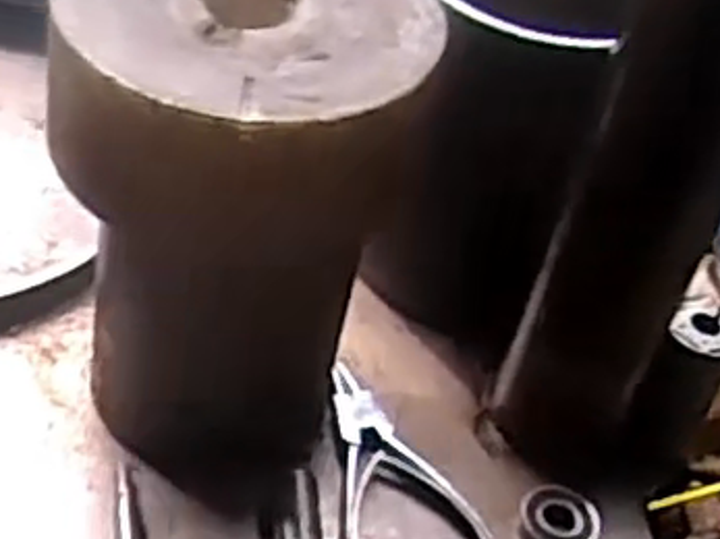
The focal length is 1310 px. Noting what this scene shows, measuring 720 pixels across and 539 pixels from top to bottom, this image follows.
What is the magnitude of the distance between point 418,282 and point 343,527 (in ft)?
0.51

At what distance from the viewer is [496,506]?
60.7 cm

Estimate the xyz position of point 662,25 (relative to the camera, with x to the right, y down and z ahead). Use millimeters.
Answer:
(110, -90, 487)

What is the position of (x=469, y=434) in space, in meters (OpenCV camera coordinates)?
(0.051, 0.078, 0.636)

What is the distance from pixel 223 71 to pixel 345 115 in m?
0.04

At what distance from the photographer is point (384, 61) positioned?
466 mm

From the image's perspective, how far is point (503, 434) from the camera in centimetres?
64.4

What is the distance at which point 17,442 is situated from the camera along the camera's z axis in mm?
597

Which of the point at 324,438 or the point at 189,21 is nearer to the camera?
the point at 189,21

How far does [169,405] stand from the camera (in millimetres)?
574

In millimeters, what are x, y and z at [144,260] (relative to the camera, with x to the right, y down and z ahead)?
(-89, -4, 532)

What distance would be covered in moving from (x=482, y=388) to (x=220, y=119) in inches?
10.82

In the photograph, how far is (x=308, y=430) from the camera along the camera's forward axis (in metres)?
0.61

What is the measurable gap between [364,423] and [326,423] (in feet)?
0.06

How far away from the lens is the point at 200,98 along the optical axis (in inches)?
17.15

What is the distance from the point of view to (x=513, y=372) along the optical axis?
631mm

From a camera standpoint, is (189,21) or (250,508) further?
(250,508)

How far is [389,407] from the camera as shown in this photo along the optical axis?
2.134 feet

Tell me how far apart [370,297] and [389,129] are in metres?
0.24

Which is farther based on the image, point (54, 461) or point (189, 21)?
point (54, 461)

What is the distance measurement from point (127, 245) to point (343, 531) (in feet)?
0.52
